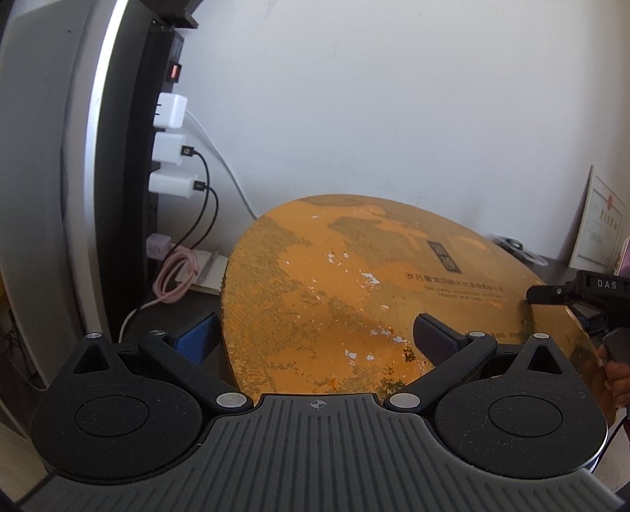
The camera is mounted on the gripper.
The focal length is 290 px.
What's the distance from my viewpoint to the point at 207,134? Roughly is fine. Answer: Maybe 44 cm.
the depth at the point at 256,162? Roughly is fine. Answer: The depth is 47 cm.
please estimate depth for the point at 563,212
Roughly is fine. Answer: I'd say 63 cm.
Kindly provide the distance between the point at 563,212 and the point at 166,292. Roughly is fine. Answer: About 97 cm apart.
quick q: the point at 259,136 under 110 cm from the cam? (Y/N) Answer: Y
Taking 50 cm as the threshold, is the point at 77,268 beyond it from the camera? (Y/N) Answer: N
